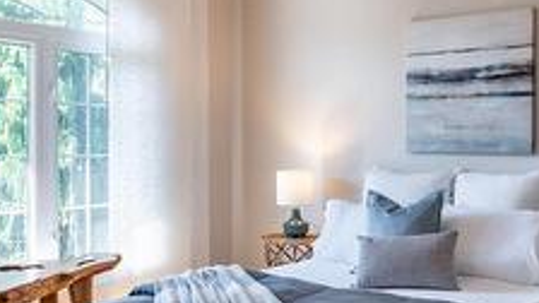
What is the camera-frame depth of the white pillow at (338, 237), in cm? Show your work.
Edge pixels: (347, 200), (333, 261)
True size across the line of sight ≈ 36.1 cm
Size in pixels = √((347 − 333)² + (261 − 200)²) = 63 px
Focal length ≈ 660 px
Depth = focal length × true size / size in pixels = 660 × 36.1 / 63 = 378.2 cm
